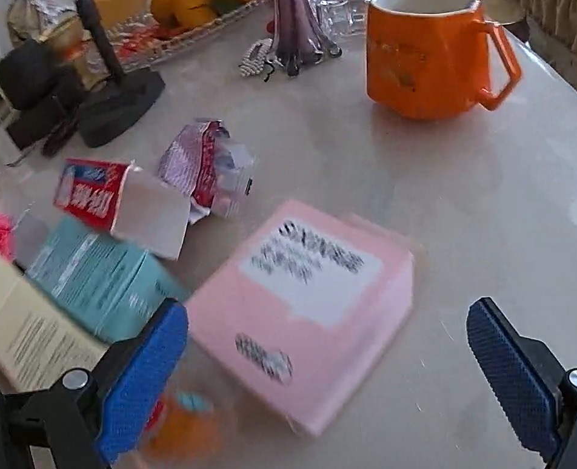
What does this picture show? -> A pink box with printed labels sits on a pale surface between two blue-lined gripper fingers, with other small boxes, a crumpled wrapper and an orange mug around it.
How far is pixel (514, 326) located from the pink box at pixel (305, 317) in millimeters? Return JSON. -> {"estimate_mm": 99}
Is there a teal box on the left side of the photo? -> Yes, there is a teal box on the left.
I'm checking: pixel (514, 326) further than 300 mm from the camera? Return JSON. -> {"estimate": false}
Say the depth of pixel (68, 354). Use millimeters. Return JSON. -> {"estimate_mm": 133}
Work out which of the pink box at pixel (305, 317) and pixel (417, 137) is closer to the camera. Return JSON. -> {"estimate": "pink box at pixel (305, 317)"}
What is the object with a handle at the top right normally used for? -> It is normally used for holding drinks.
